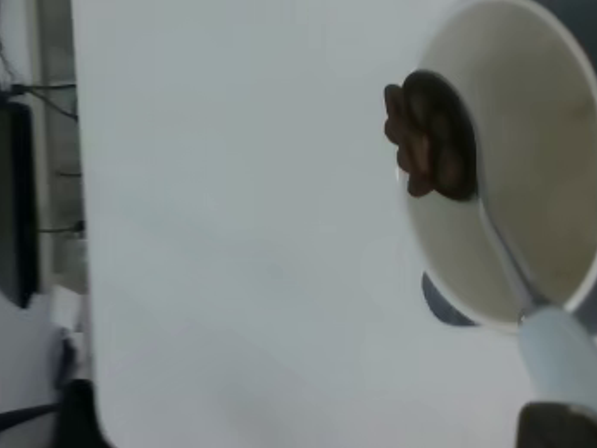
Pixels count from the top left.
Q: Looking at this photo, what's the depth of pixel <532, 238>? Roughly is fine.
A: around 251 mm
Q: Looking at this photo, what's the depth of pixel <199, 23>? Roughly is fine.
A: around 578 mm
Q: Looking at this photo, what's the depth of pixel <69, 195>? Roughly is fine.
A: around 1266 mm
